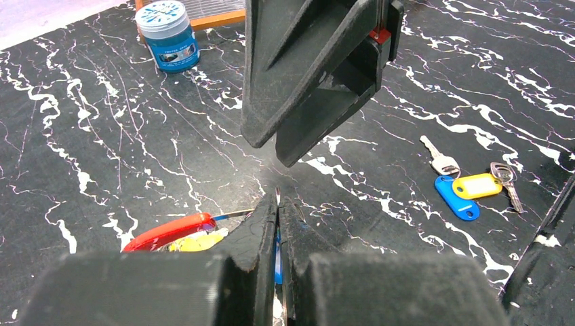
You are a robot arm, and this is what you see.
How far off is the spot at pixel 478,98 from whoever took this picture (inches)?
13.8 inches
How long would a straight line from the spot at pixel 437,197 to the spot at pixel 478,98 be (inches)?
6.4 inches
The spot at pixel 114,136 is less than 32 inches from camera, true?
Yep
Estimate the camera's range to the spot at pixel 323,195. Measure in inches.
11.1 inches
Quick one: depth of the spot at pixel 131,79 (inches)?
15.9 inches
The spot at pixel 438,246 to the spot at pixel 114,136, how far (inches)?
14.1 inches
How far from the spot at pixel 502,30 is the spot at pixel 323,195 (inches)?
15.7 inches
